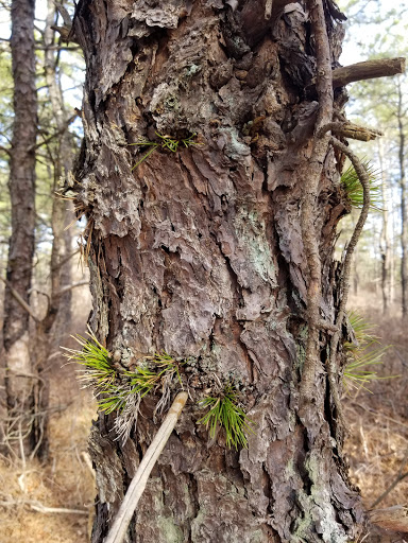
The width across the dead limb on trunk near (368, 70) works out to 2.1 cm.
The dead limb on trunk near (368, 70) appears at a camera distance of 48.7 cm.
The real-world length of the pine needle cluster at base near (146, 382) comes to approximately 22.8 cm.
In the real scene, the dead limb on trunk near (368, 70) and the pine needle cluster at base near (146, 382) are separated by 43.2 cm, point to point.
